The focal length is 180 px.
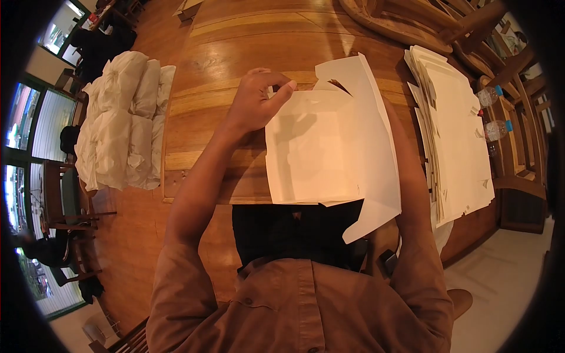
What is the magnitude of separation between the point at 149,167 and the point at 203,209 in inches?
12.83

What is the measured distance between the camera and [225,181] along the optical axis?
0.34 metres

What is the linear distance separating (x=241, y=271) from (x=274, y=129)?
0.42 m

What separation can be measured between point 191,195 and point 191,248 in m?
0.09

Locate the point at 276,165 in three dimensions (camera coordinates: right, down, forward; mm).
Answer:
(-13, -18, 332)

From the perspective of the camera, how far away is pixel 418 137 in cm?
32.1

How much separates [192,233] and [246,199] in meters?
0.12

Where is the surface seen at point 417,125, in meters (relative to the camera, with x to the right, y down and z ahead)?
(0.306, -0.112, 0.320)

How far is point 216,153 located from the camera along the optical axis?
0.27 m

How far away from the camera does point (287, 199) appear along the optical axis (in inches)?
12.90

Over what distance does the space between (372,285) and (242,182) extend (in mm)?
298

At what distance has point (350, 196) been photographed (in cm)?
31.9

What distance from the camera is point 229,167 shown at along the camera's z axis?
33.8cm

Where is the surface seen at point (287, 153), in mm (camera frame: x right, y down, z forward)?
(7, -40, 336)

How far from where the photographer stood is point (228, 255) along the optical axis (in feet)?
3.62

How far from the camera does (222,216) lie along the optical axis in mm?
1126

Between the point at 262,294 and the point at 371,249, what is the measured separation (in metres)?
0.52

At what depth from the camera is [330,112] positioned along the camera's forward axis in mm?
331
